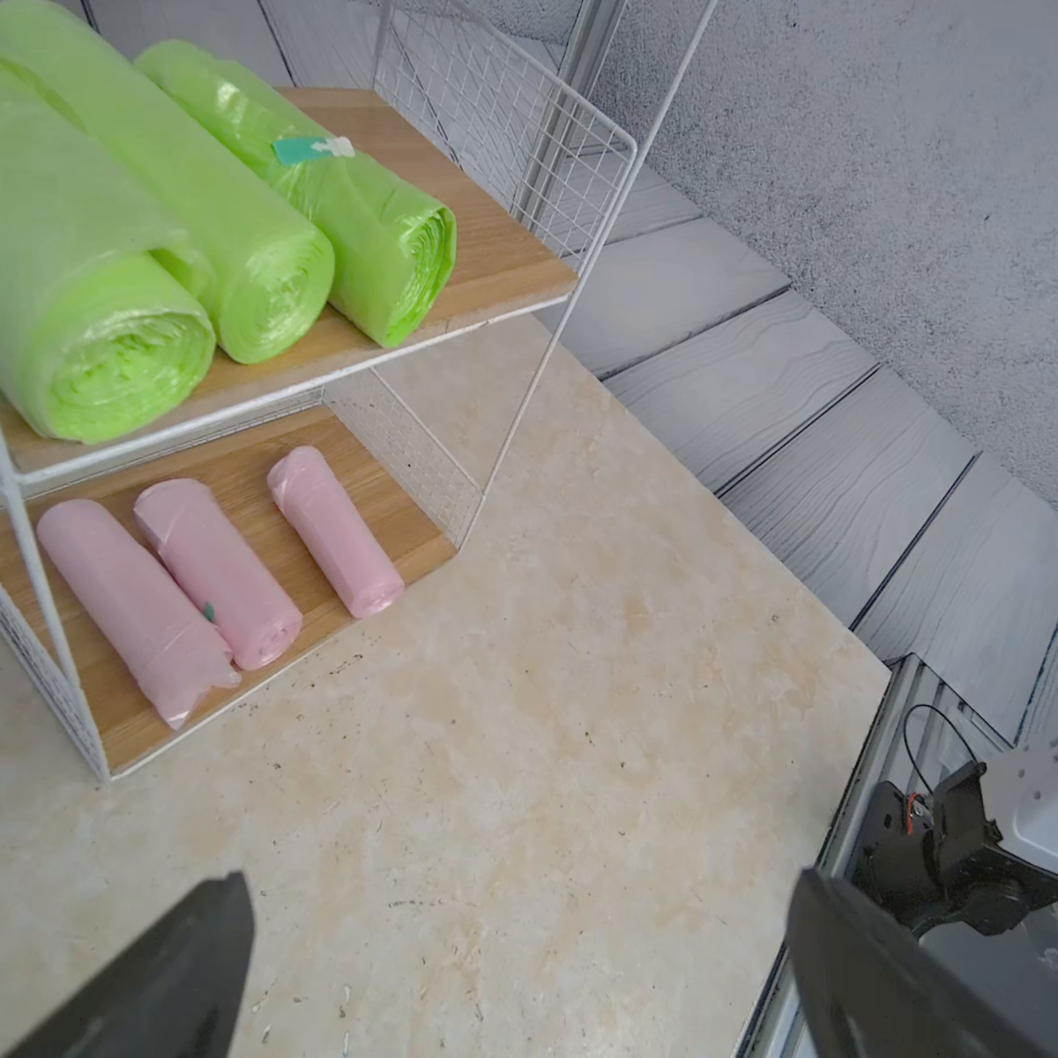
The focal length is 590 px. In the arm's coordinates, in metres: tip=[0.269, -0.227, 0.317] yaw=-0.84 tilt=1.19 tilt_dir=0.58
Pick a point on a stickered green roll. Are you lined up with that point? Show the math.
Stickered green roll: at (386, 226)
Going straight down, the gripper lands at: (293, 1030)
Error right in the picture ≈ -0.045 m (as if seen from straight overhead; perspective puts the point's pixel right of the landing spot)
Error up in the picture ≈ 0.203 m
Picture right, in the arm's axes = (cos(yaw), sin(yaw)) = (cos(-0.84), sin(-0.84)) = (0.667, -0.745)
Picture up, in the arm's axes = (-sin(yaw), cos(yaw)) = (0.745, 0.667)
Move = error right × picture right + error up × picture up = -0.045 × (0.667, -0.745) + 0.203 × (0.745, 0.667) = (0.121, 0.169) m
New position = tip + move = (0.269, -0.227) + (0.121, 0.169) = (0.390, -0.058) m
Length of the move = √(0.121² + 0.169²) = 0.208 m
Lined up (within 0.02 m)? 0.208 ≥ 0.02, so no
